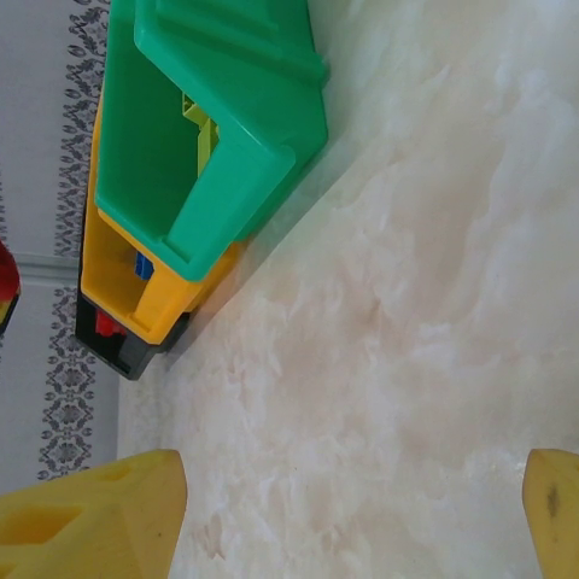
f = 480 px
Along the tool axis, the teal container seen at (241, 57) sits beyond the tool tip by 13.8cm.
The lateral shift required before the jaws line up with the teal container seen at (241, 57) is 4.4cm to the left.
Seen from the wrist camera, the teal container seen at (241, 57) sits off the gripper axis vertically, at 7.6cm up.
